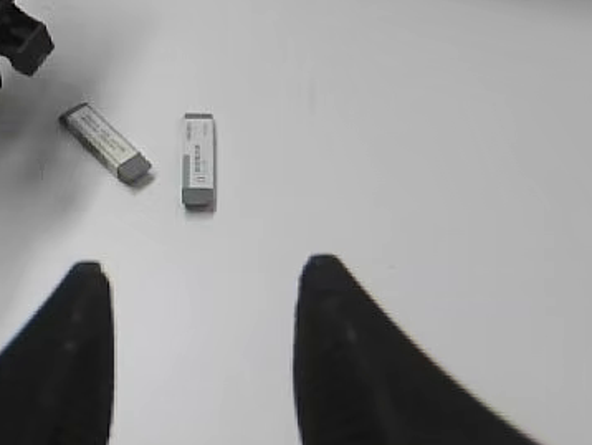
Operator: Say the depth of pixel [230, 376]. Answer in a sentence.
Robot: The camera sees pixel [230, 376] at a depth of 33.8 centimeters.
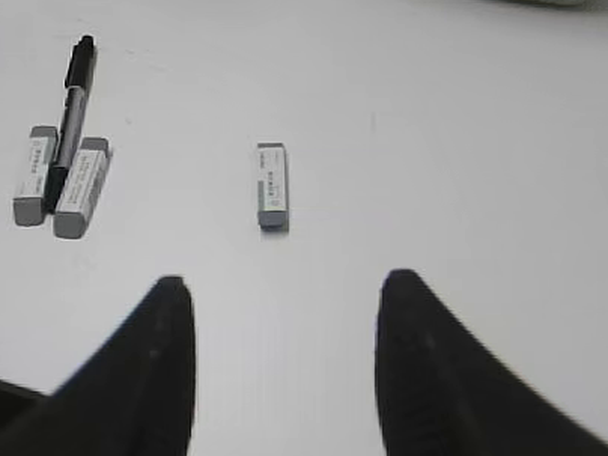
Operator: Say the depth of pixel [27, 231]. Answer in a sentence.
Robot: The camera sees pixel [27, 231] at a depth of 38.3 centimeters.
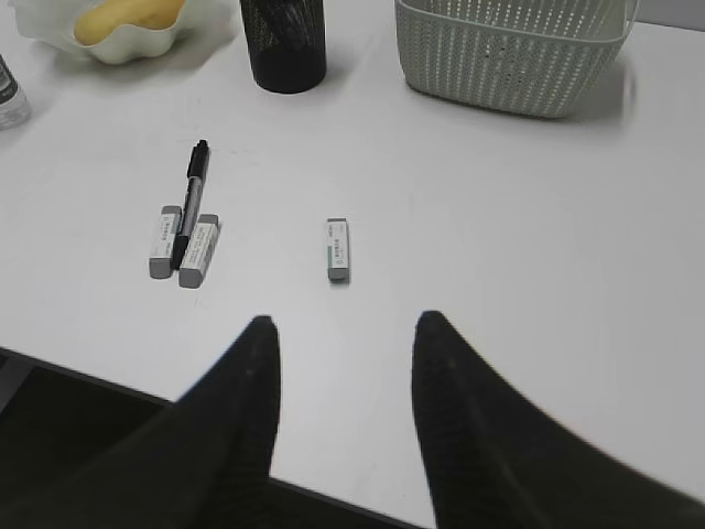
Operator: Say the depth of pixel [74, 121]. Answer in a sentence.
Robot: The camera sees pixel [74, 121] at a depth of 48.9 centimeters.
